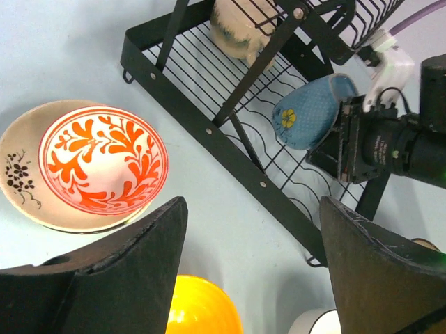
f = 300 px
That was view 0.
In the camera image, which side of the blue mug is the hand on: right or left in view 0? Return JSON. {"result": "left"}
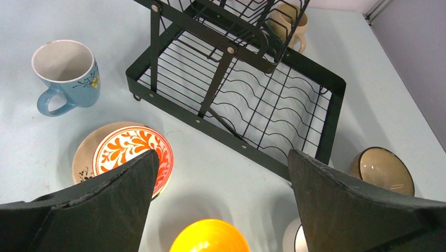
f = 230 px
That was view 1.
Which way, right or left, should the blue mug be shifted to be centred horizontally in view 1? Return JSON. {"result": "right"}
